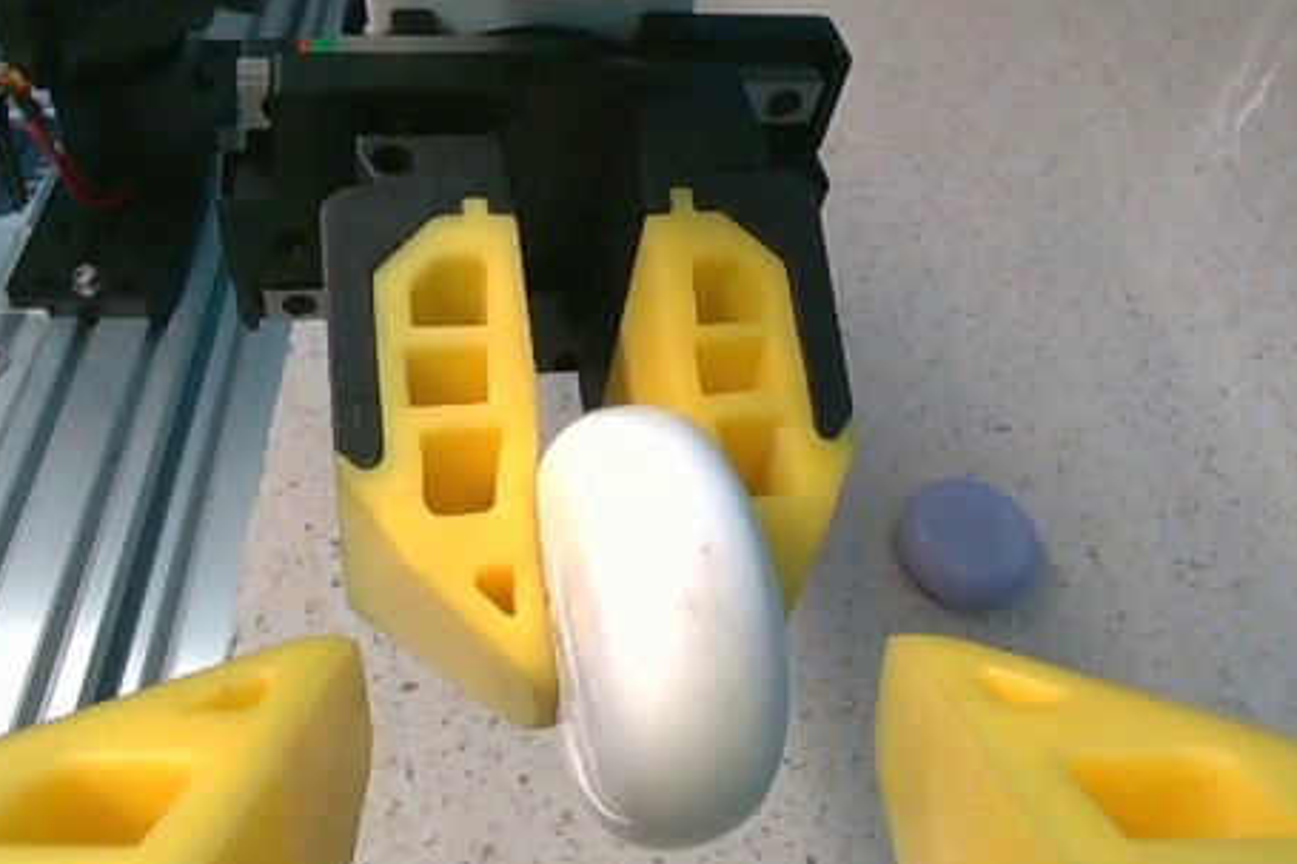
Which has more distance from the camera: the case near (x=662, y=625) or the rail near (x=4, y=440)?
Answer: rail
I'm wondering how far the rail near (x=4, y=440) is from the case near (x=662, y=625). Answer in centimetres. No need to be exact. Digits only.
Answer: 40
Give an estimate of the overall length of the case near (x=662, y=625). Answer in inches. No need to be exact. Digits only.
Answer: 2
